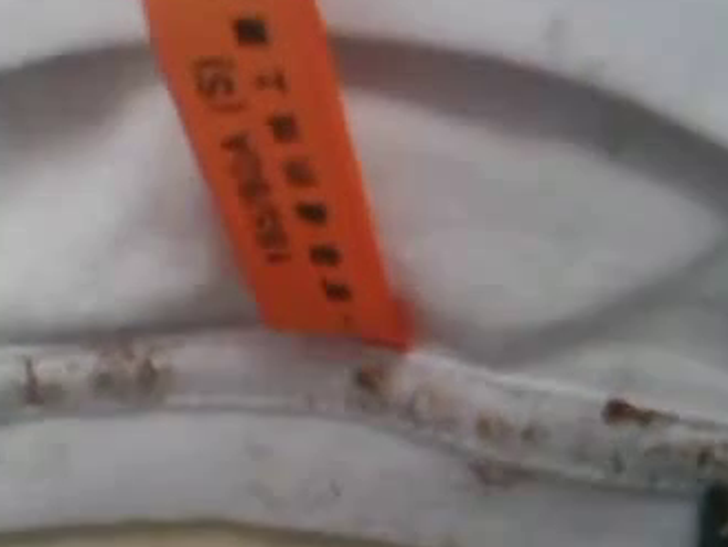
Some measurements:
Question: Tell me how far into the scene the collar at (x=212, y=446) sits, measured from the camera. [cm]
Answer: Approx. 12.8 cm.

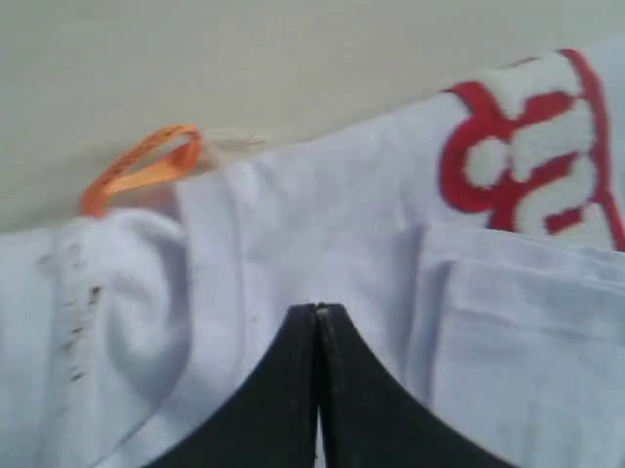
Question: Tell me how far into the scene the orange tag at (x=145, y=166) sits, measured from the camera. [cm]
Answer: Approx. 18.8 cm.

